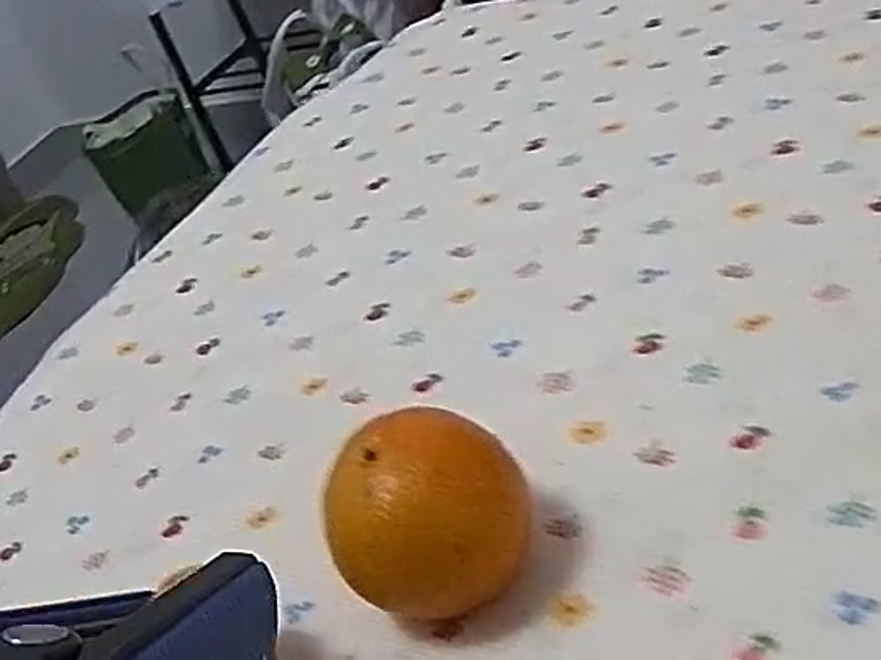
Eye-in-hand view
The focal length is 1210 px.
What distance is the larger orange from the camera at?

21.8 centimeters

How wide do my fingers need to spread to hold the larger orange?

4.0 centimeters

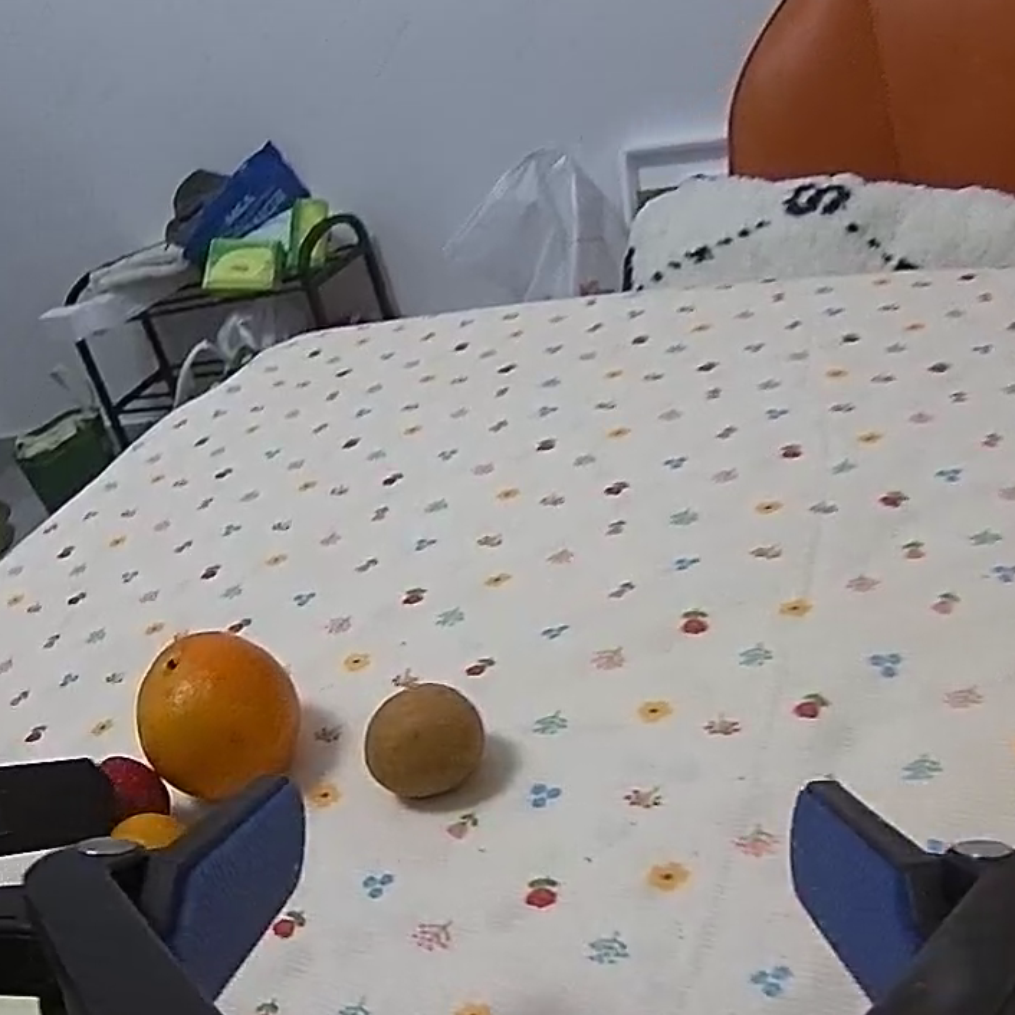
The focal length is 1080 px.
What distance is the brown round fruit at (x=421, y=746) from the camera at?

23.2 centimeters

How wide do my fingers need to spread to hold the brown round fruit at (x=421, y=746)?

2.7 centimeters

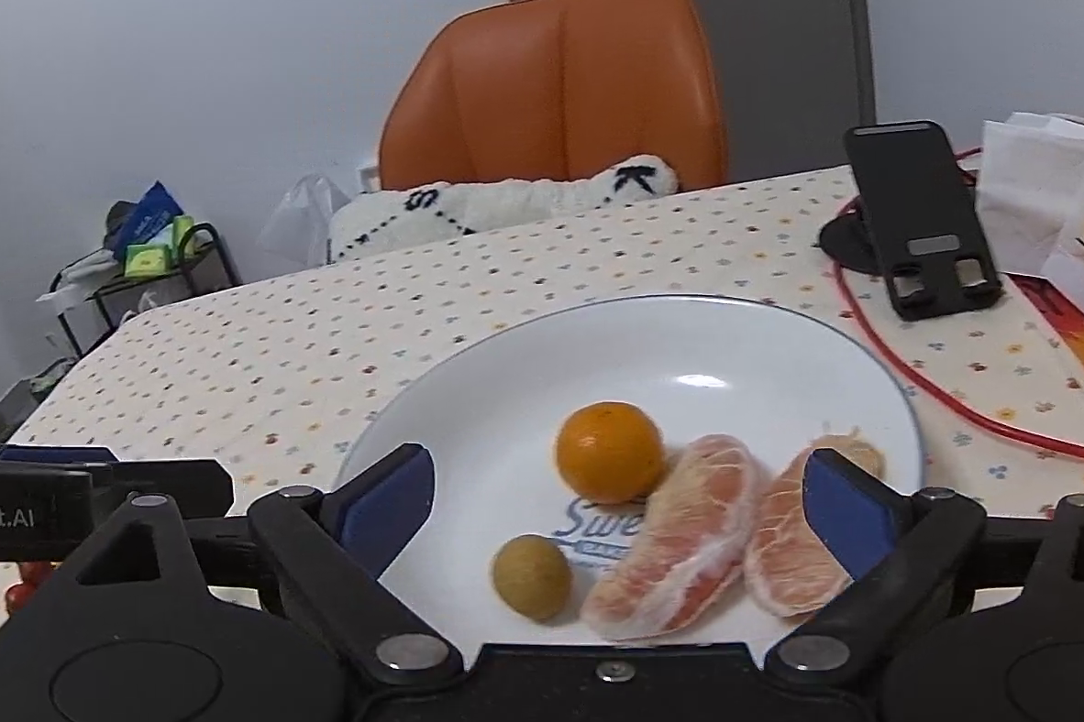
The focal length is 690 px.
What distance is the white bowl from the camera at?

27.3 centimeters

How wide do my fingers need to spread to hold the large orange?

3.8 centimeters

